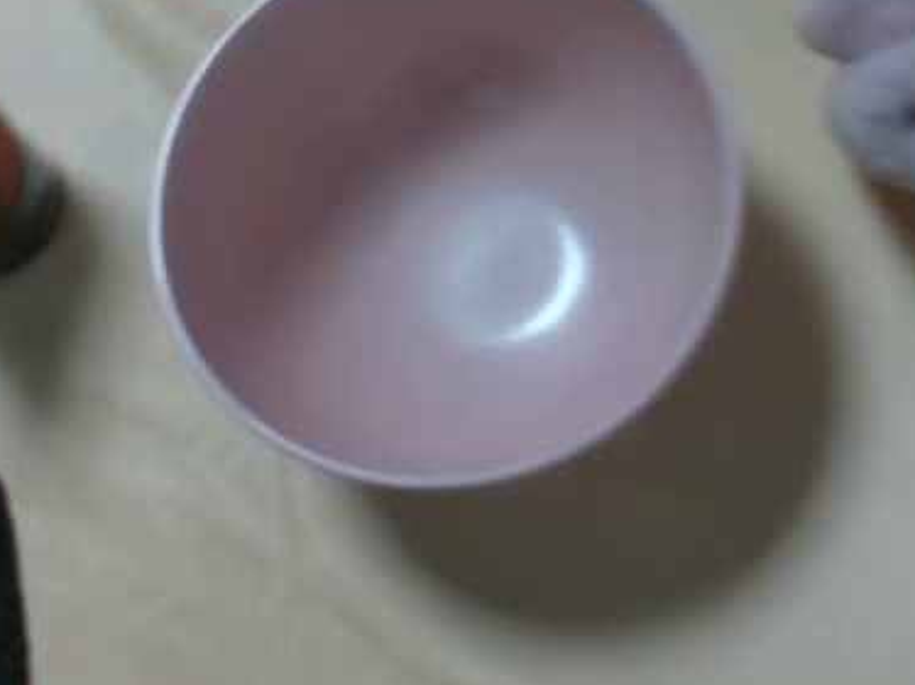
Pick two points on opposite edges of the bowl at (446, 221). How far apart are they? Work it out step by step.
Real size ≈ 14.6 cm
Edge pixels: (197, 364), (697, 52)
Size in pixels = √((697 - 197)² + (364 - 52)²) = 589 px
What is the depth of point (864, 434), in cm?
40.3
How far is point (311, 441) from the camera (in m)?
0.363
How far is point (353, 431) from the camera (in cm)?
39.4
